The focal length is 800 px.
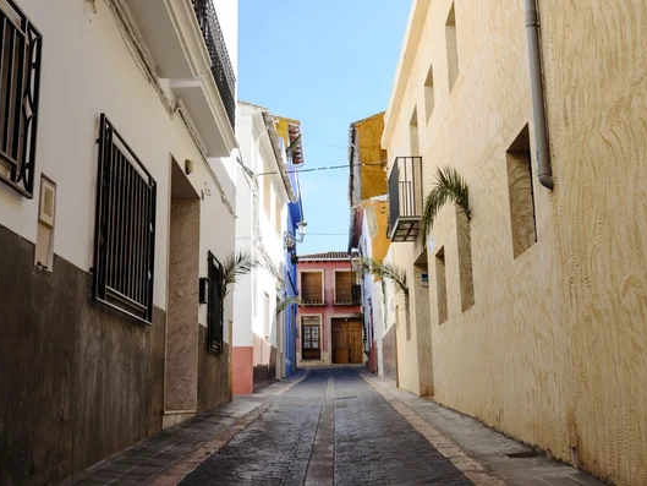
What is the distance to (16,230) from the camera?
441 centimetres

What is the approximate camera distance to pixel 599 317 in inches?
208

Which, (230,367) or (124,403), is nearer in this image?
(124,403)

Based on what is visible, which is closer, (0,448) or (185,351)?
(0,448)

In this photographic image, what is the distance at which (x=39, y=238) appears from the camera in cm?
488

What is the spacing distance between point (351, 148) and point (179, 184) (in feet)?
62.7

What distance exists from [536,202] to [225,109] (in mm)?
5847

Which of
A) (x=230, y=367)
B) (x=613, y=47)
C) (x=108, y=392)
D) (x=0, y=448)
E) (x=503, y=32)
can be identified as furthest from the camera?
(x=230, y=367)

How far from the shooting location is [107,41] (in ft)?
21.4

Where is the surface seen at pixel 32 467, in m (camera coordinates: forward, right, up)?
(4.58, -1.68, -1.29)

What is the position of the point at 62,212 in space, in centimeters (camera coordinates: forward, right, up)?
(531, -174, 20)

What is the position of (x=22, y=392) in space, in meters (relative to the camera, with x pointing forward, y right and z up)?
(4.44, -1.68, -0.84)

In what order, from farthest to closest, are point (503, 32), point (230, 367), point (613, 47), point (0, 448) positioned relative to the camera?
point (230, 367) → point (503, 32) → point (613, 47) → point (0, 448)

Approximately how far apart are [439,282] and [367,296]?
88.6 feet

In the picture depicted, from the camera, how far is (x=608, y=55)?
496cm

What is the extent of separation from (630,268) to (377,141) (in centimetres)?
2232

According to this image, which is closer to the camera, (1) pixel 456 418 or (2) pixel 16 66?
(2) pixel 16 66

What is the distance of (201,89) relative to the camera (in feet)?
30.5

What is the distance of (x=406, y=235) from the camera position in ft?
50.6

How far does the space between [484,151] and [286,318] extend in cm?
2374

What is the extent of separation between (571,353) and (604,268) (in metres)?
1.03

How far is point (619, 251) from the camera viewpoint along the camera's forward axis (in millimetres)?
4891

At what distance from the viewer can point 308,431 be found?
926cm
